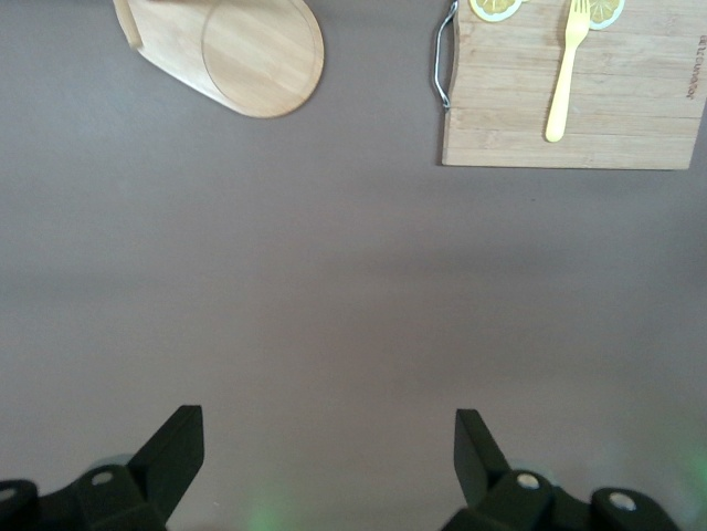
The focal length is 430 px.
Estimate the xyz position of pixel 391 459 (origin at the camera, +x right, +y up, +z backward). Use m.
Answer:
(0.052, -0.285, -0.642)

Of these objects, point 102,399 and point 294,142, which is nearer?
point 294,142

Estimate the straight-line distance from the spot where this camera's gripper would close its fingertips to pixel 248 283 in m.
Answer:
0.40

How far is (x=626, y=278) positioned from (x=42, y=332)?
2.556ft

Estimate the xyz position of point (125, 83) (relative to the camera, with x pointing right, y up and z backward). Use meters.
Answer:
(-0.250, 0.201, -0.458)

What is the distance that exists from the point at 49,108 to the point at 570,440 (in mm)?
834

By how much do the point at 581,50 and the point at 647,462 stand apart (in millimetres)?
659

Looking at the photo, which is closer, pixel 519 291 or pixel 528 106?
pixel 528 106

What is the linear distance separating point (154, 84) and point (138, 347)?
0.32 m

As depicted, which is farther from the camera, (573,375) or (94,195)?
(573,375)

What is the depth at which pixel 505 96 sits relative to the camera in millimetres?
496

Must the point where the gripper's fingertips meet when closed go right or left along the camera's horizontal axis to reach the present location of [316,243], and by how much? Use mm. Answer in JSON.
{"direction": "left", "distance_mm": 40}

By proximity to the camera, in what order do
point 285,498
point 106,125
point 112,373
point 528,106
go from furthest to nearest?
point 285,498
point 112,373
point 528,106
point 106,125

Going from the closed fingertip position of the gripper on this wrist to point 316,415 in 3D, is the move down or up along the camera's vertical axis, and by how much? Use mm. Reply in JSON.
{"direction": "down", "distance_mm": 143}

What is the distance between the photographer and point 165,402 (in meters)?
0.57

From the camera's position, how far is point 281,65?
18.21 inches

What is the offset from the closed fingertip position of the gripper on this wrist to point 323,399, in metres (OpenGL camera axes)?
(-0.037, -0.119, -0.433)

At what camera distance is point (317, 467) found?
2.063ft

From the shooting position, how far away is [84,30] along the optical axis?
17.29 inches

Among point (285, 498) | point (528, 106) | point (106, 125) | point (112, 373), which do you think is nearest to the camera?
point (106, 125)

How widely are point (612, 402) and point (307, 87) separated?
0.64 metres

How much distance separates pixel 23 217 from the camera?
1.580 ft

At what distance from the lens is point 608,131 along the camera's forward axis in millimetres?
524

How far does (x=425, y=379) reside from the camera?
0.61m

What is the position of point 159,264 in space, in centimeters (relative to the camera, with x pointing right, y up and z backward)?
(-23.9, 0.6, -51.6)

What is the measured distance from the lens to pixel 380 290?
1.846 feet

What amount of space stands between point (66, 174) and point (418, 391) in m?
0.52
